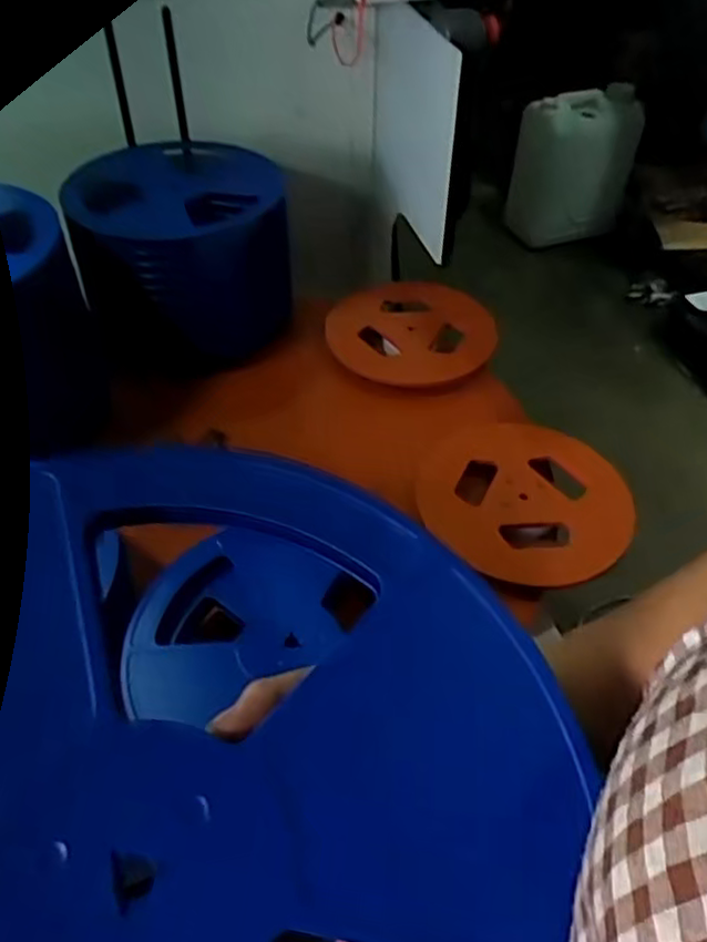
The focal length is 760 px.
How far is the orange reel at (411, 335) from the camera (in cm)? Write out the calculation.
Endpoints: (324, 334), (497, 334)
Physical size ≈ 27.6 cm
Apparent size = 497 - 324 = 173 px
Depth = focal length × physical size / apparent size = 760 × 27.6 / 173 = 121.2 cm
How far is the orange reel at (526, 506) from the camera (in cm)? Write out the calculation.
Endpoints: (416, 506), (635, 506)
Physical size ≈ 28.4 cm
Apparent size = 635 - 416 = 219 px
Depth = focal length × physical size / apparent size = 760 × 28.4 / 219 = 98.6 cm
